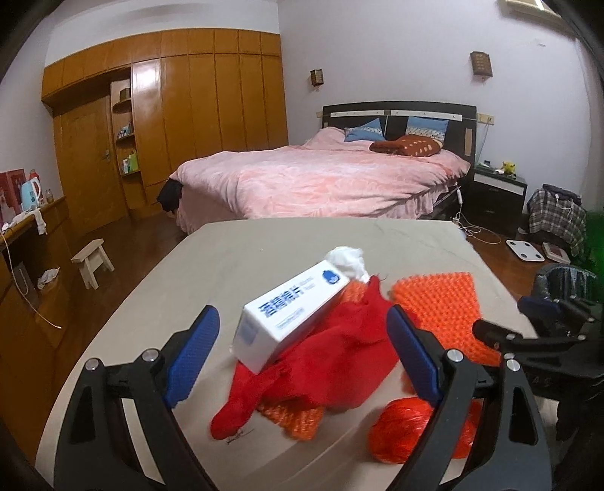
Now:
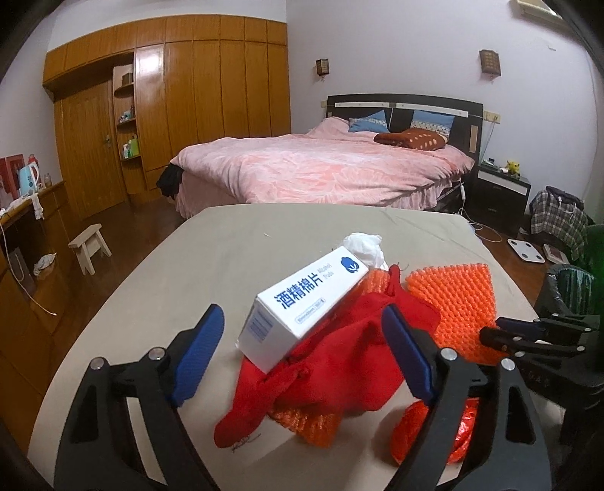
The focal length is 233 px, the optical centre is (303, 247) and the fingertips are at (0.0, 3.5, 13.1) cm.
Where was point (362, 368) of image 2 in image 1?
[342, 369]
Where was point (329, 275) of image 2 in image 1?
[310, 287]
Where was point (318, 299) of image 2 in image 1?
[298, 308]
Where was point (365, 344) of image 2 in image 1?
[344, 348]
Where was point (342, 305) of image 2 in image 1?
[321, 313]
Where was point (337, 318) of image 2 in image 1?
[317, 325]
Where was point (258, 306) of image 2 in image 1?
[245, 315]
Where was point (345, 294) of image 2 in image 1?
[324, 303]
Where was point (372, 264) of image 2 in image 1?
[353, 275]
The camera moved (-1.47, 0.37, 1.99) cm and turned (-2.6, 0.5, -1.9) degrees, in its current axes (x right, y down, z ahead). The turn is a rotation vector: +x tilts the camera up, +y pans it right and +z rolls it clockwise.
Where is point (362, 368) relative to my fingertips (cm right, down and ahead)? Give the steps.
In image 1: (342, 369)
Lens distortion: too large to triangulate
Depth by eye ~ 11.8 cm
Right of the camera ~ 3.4 cm
Down from the camera ~ 6.9 cm
Offset = (right, down, depth) - fingertips = (3.4, 6.9, 11.8) - (0.0, 3.5, 13.1) = (3.4, 3.4, -1.3) cm
Is that point where the fingertips would close? no
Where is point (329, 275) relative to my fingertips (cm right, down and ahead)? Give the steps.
In image 1: (310, 287)
Lens distortion: small
Corrected for the turn = (310, 287) rotated by (2.6, -0.5, 1.9) degrees = (307, 276)
Parallax in x = 307 - 329 = -22 px
Pixels from centre = 307 - 303 = 4 px
Depth = (focal length * move right - pixels from centre * move ahead) / parallax = (233 * (-1.47) - 4 * 1.99) / (-22) = (-342.51 - 7.96) / (-22) = -350.47 / (-22) = 15.9 cm
Right of the camera = (x - centre x) * depth / focal length = (329 - 303) * 15.9 / 233 = 1.8 cm
Down from the camera = (y - centre y) * depth / focal length = (275 - 247) * 15.9 / 233 = 1.9 cm
Offset = (right, down, depth) - fingertips = (1.8, 1.9, 15.9) - (0.0, 3.5, 13.1) = (1.8, -1.6, 2.8) cm
Is that point where the fingertips would close? no
